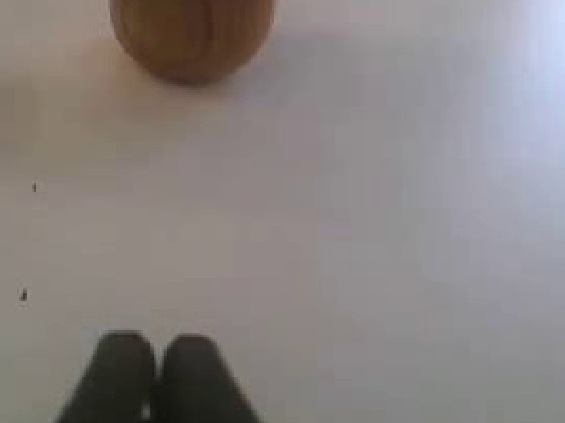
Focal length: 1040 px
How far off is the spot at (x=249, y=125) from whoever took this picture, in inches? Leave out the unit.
17.7
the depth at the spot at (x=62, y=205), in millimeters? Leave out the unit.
381
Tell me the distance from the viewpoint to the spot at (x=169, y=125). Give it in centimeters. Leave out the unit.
43.8
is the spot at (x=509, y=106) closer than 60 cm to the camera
Yes.
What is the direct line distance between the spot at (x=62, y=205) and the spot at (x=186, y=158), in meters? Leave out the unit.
0.062
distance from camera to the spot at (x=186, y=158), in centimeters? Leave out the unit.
42.1
